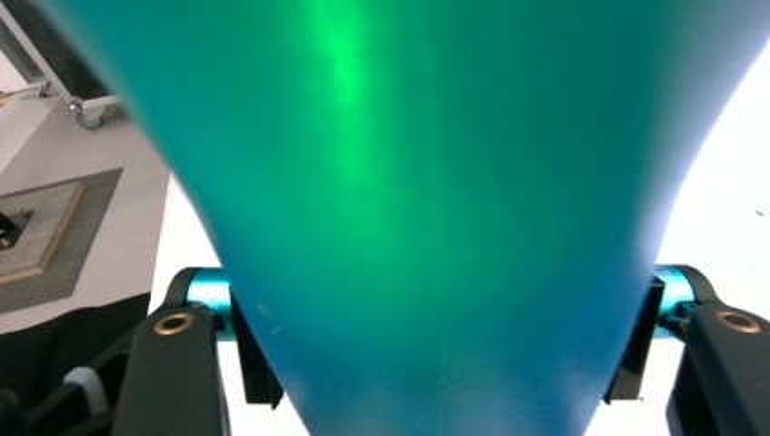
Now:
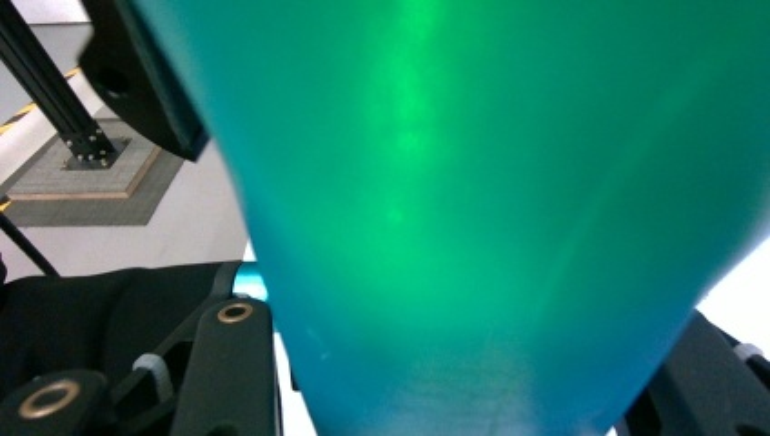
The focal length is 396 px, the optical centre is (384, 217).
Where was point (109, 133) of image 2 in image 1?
[6, 210]
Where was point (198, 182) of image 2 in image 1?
[123, 237]
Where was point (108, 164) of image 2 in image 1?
[10, 242]
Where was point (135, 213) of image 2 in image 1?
[54, 287]
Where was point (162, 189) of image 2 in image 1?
[82, 254]
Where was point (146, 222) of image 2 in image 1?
[70, 293]
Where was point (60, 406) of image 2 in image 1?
out of view
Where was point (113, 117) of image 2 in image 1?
[7, 192]
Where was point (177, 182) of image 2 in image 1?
[98, 243]
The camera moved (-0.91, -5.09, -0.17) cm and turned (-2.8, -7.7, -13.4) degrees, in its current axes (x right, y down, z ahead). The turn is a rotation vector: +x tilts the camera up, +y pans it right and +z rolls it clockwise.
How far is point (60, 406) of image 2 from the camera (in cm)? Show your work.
In image 1: out of view, so can't triangulate
Estimated depth ≈ 5.6 cm
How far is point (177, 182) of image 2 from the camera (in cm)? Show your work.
In image 1: (98, 243)
Lens distortion: small
Corrected for the turn = (98, 243) rotated by (2.8, 7.7, 13.4) degrees = (175, 167)
Disparity in y = 167 − 182 = -15 px
Pixels from centre = 167 − 217 = -50 px
Depth = (focal length × move down − pixels from centre × move ahead) ÷ disparity = (396 × (-5.09) − (-50) × (-0.17)) ÷ (-15) = (-2015.64 − 8.5) ÷ (-15) = -2024.14 ÷ (-15) = 134.9 cm
